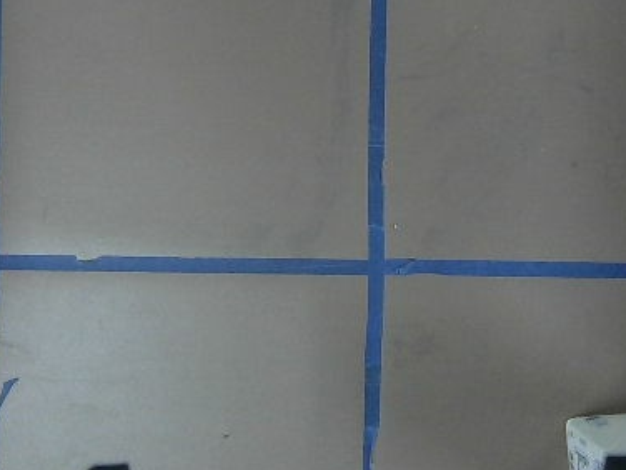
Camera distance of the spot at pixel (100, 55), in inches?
18.9 inches or so.

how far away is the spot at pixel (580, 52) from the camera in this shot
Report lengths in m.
0.481 meters from the camera.

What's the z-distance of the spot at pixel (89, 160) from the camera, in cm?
The camera is 48.6 centimeters from the spot at pixel (89, 160).

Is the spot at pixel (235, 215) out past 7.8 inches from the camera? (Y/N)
Y

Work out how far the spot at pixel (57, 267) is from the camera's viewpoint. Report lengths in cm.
Its depth is about 49.1 centimeters.

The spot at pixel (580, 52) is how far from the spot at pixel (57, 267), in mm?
Estimated: 356 millimeters.

